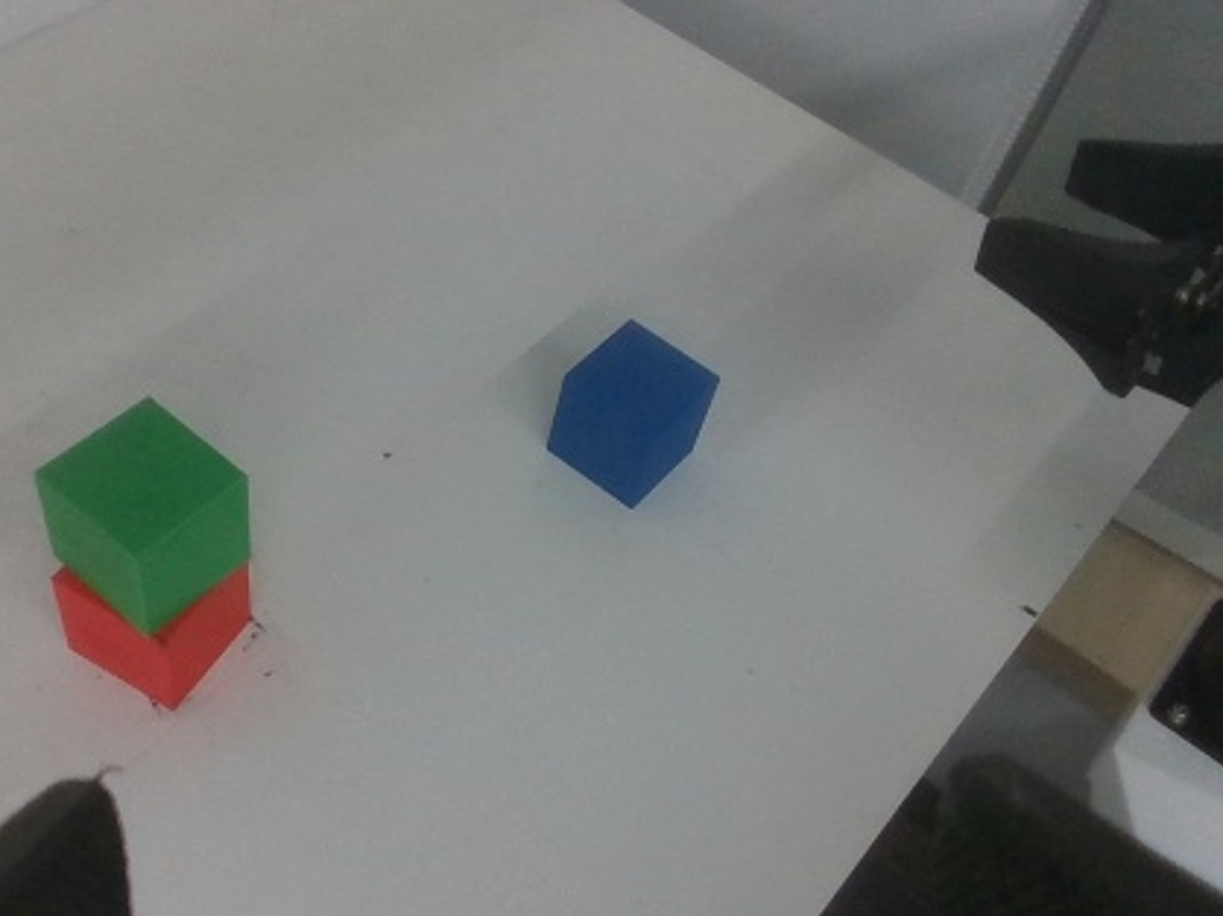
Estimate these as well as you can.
Q: Moving sideways at a steady speed, the red cube at 165,659 would exit the picture quickest by heading which way, left or right? Format: JSON
A: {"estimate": "left"}
Q: If the picture were flipped upside down, would the green cube at 144,493 be below the red cube at 165,659? Format: JSON
A: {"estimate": "yes"}
Q: If the image is split into two equal columns numbered 0 and 1 from the left, which holds the red cube at 165,659, column 1 or column 0? Format: JSON
A: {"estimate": "column 0"}
Q: Which horizontal direction in the camera image points from the blue cube at 639,390 toward the green cube at 144,493: left or right? Format: JSON
A: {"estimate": "left"}
Q: Reading the scene left to right like a line of text, which comes first, the green cube at 144,493 or the blue cube at 639,390? Format: JSON
A: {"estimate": "the green cube"}
Q: Does a band rising from the image's bottom edge touch the green cube at 144,493 before it touches the red cube at 165,659? Format: JSON
A: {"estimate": "no"}
